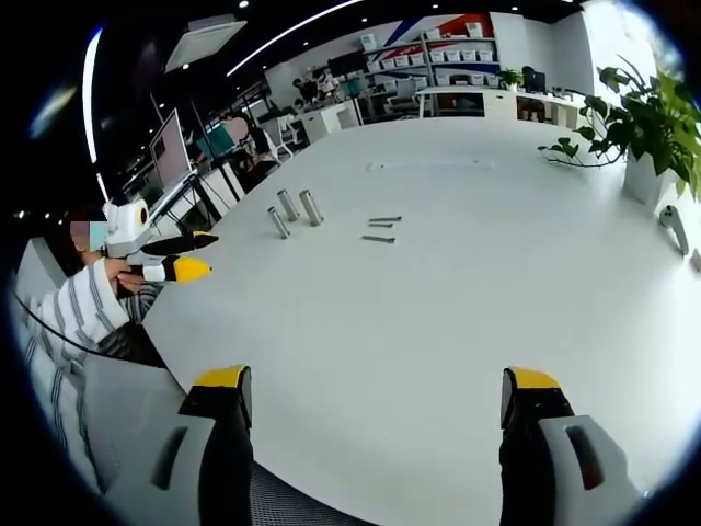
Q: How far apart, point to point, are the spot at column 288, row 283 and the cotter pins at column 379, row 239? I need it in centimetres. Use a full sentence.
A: The distance of the spot at column 288, row 283 from the cotter pins at column 379, row 239 is about 14.5 cm.
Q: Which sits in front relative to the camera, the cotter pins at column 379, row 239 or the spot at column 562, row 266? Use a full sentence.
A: From the camera's viewpoint, the closer of the cotter pins at column 379, row 239 and the spot at column 562, row 266 is the spot at column 562, row 266.
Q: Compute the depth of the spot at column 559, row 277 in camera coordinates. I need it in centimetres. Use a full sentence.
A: The spot at column 559, row 277 sits 20.3 cm from the camera.
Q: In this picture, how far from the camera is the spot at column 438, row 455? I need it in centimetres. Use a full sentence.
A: The spot at column 438, row 455 is at a depth of 13.2 cm.
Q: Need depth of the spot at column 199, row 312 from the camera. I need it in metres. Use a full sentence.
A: Along the camera's viewing axis, the spot at column 199, row 312 is 0.330 m out.
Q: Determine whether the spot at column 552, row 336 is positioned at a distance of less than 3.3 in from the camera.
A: no
